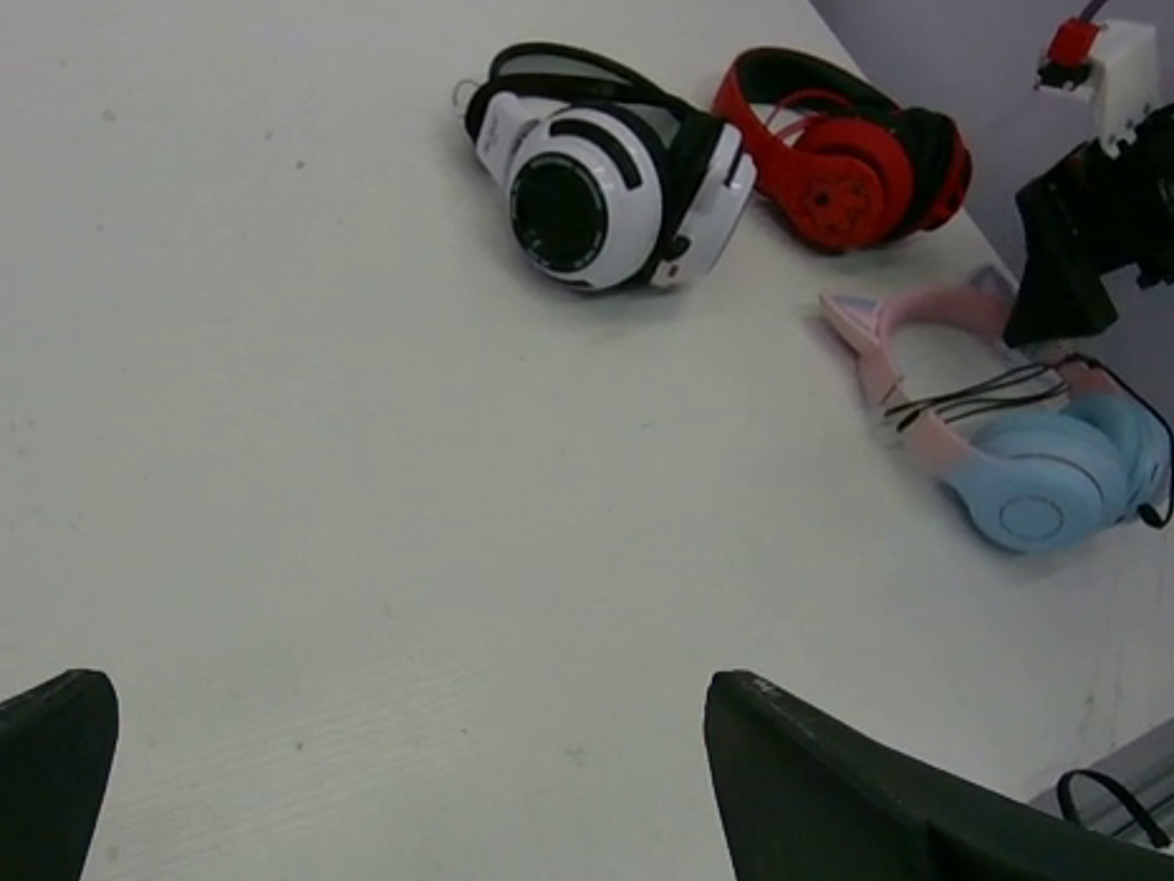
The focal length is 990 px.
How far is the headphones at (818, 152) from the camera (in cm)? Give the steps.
Actual size ≈ 17.9 cm
Opposite edges: (714, 105), (953, 214)
Apparent size = √((953 − 714)² + (214 − 105)²) = 263 px
Depth = focal length × actual size / apparent size = 990 × 17.9 / 263 = 67.4 cm
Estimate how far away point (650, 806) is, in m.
0.461
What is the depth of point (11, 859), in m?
0.116
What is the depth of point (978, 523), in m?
0.590
